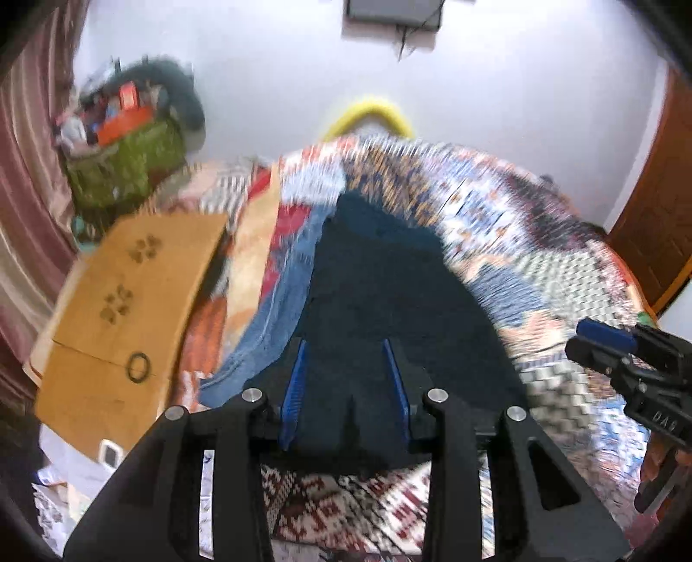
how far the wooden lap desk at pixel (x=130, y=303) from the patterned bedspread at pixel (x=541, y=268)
69.3 cm

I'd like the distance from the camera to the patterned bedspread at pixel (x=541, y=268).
37.3 cm

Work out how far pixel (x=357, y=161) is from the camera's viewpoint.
47.3 cm

